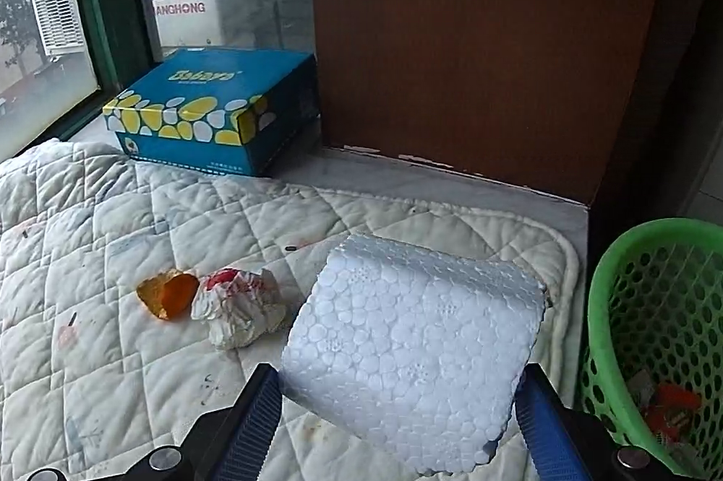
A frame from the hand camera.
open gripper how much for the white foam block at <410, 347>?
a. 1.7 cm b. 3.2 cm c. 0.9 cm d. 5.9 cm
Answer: d. 5.9 cm
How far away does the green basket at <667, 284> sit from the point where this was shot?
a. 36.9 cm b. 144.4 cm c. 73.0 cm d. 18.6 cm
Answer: a. 36.9 cm
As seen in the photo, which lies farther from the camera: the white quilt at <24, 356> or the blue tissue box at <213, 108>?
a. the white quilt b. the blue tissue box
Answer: b. the blue tissue box
